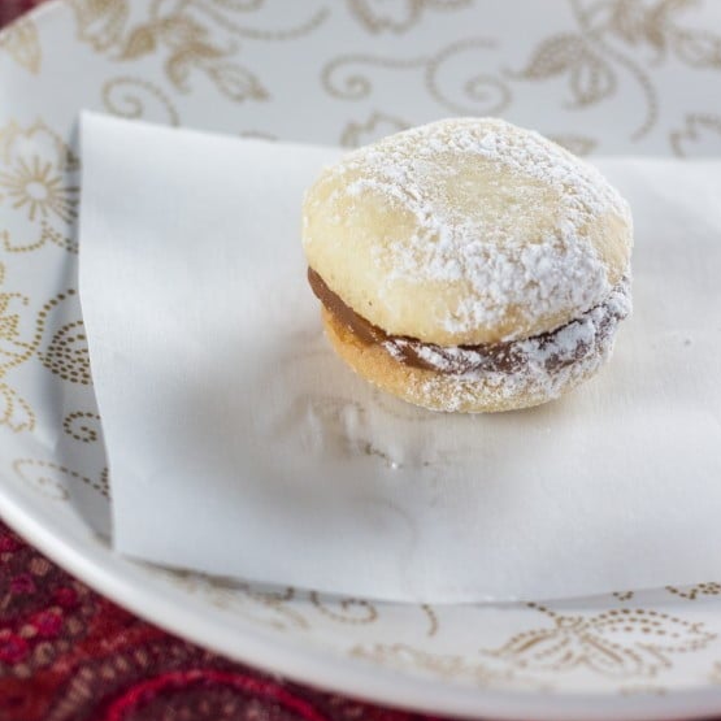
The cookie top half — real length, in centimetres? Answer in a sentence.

I'd put the cookie top half at 5.0 centimetres.

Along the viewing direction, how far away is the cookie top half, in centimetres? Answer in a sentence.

The camera is 33.6 centimetres from the cookie top half.

